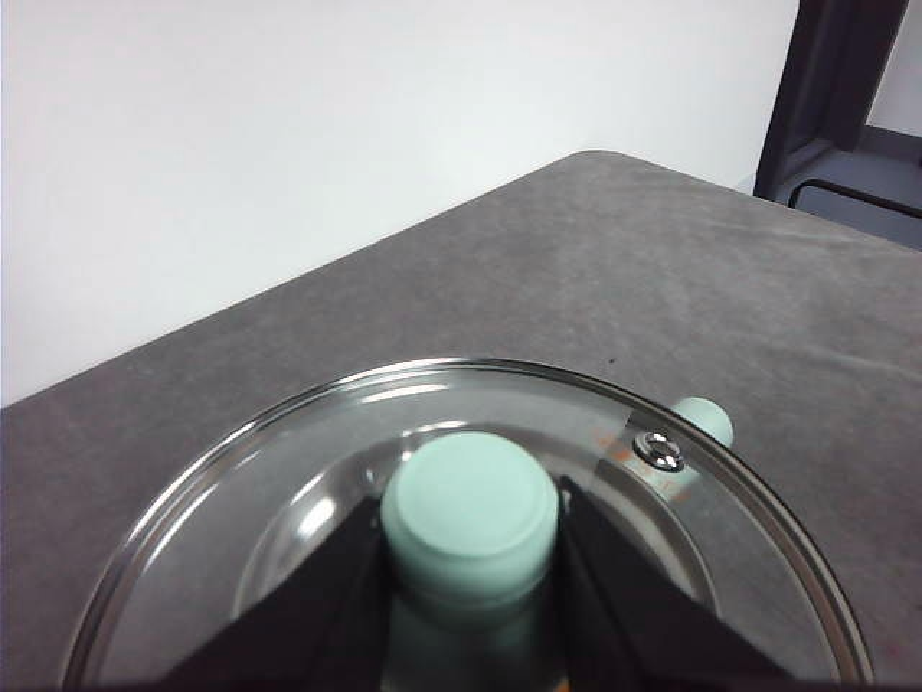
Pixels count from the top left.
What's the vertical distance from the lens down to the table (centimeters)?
~33.9 cm
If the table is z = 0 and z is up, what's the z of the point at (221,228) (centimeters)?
~7.2 cm
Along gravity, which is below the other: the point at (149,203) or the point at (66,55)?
The point at (149,203)
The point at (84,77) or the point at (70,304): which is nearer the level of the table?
The point at (70,304)
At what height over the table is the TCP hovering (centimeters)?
~24.0 cm
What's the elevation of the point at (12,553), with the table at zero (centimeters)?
~0.0 cm
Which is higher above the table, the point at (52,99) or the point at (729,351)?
The point at (52,99)
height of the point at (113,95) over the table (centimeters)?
~19.3 cm
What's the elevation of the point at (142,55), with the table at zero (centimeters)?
~21.4 cm
